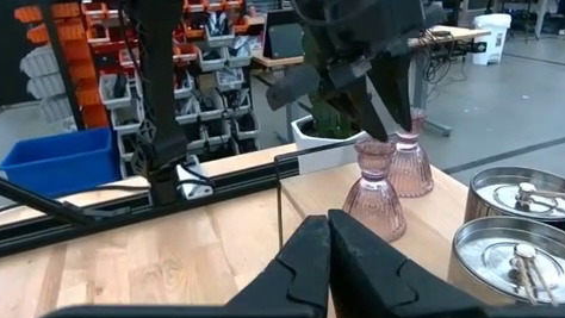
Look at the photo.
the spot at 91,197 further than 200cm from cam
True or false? false
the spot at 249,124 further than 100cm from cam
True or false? true
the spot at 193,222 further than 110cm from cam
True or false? false
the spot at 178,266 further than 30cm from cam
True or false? true
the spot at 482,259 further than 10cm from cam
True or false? true
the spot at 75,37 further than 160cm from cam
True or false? true
